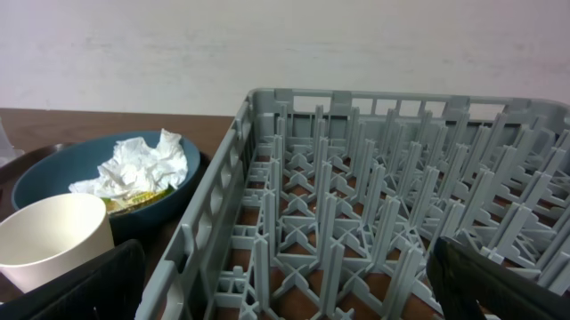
How far in front of the tool tip does the bowl at (68, 167) sit along the gripper's axis, ignoring sideways offset, in centimetres? No need to be exact. Return JSON.
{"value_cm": 27}
I need the distance from the fingertips to the grey rack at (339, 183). Measure in centimetres. No need to be exact. Return JSON.
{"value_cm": 31}
Please report the left/right offset of the bowl at (68, 167) from the gripper. Measure in centimetres. No need to be exact. Return JSON. Count right as positive.
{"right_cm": -29}
